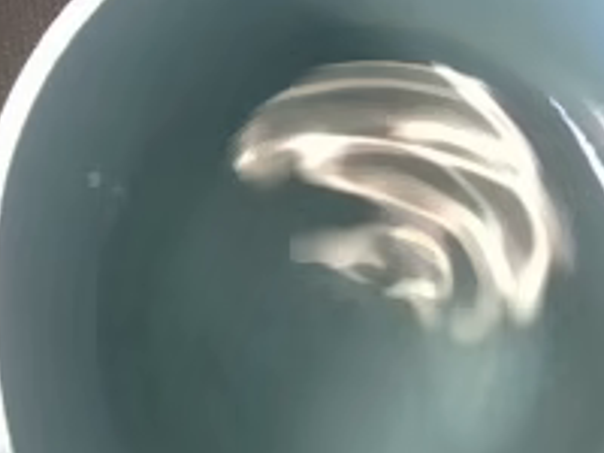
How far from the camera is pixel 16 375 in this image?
0.282 ft

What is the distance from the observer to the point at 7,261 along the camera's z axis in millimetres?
86

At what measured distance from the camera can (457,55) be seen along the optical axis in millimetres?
114

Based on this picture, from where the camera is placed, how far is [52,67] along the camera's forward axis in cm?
8.4

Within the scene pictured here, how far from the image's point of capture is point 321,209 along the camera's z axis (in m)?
0.126

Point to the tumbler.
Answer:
(400, 285)

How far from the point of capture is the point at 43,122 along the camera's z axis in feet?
0.284
